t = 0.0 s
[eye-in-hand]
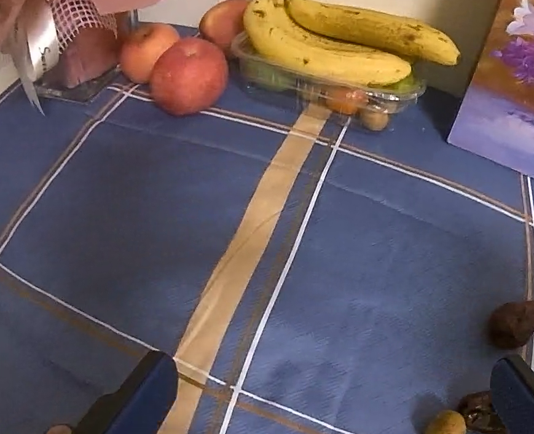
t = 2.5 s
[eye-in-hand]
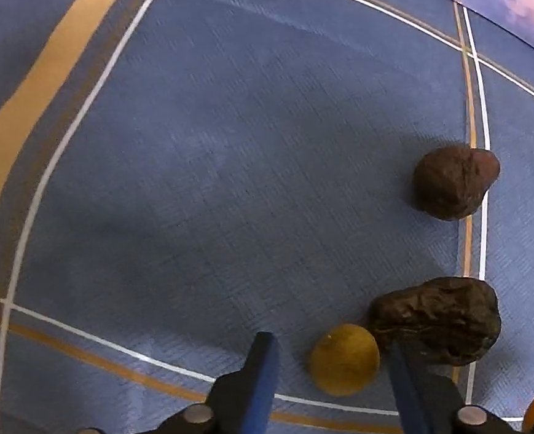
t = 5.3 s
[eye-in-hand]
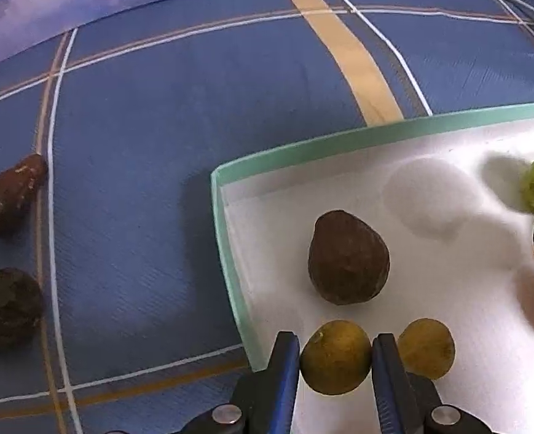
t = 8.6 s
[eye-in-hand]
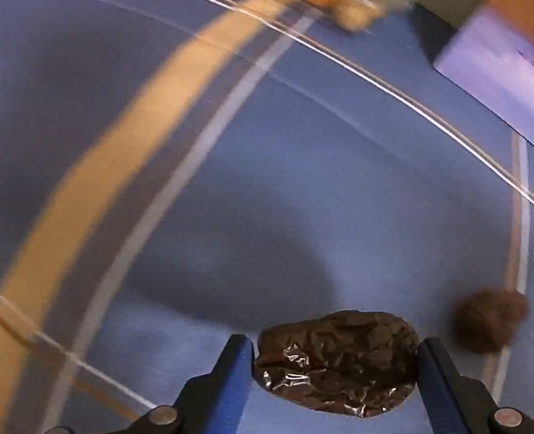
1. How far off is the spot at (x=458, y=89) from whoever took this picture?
264 mm.
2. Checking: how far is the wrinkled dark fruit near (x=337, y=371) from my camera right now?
107 mm.
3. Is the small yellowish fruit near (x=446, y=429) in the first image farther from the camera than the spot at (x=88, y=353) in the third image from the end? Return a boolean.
True
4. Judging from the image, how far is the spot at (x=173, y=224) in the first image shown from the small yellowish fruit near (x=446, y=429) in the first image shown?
238 mm.
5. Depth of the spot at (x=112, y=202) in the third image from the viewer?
196 mm.
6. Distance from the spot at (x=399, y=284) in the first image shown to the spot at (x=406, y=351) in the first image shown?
50 mm.
